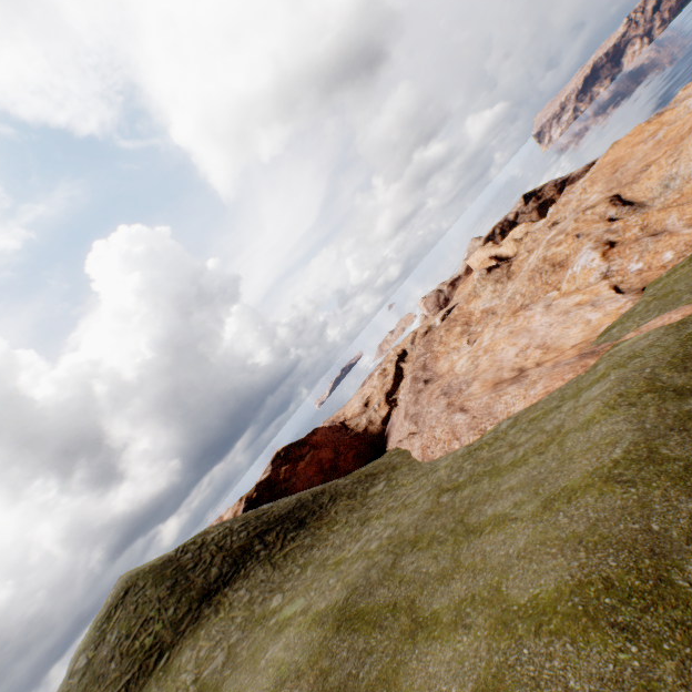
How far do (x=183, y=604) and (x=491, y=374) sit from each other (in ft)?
74.2

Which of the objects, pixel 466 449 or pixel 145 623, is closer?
pixel 466 449

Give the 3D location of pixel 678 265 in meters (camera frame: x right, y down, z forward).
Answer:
(16.36, -3.93, 17.41)

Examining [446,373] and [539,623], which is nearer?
[539,623]

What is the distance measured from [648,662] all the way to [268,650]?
1260cm

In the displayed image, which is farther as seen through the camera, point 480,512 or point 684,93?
point 684,93

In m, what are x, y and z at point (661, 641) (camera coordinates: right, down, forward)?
(4.08, 3.83, 4.54)

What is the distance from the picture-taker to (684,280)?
15116mm

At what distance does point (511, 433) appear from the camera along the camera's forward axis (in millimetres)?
15300

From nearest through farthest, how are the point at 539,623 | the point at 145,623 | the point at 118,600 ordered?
the point at 539,623
the point at 145,623
the point at 118,600

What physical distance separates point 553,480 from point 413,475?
513 inches

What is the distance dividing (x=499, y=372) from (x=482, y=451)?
8.39 m

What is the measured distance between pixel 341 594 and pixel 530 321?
2096cm

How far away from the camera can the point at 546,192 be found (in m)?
79.3

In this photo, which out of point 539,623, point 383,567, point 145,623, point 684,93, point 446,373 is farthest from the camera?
point 684,93

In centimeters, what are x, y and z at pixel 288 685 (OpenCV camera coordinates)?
(-146, 879, 910)

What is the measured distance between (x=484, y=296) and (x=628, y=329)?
29636mm

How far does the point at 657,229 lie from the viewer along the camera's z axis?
20.5 metres

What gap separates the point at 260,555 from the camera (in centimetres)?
2091

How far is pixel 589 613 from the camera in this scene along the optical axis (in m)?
5.29

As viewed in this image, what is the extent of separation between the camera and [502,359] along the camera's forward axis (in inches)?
939

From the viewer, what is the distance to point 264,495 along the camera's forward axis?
35.2m

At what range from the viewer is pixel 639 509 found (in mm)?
6399
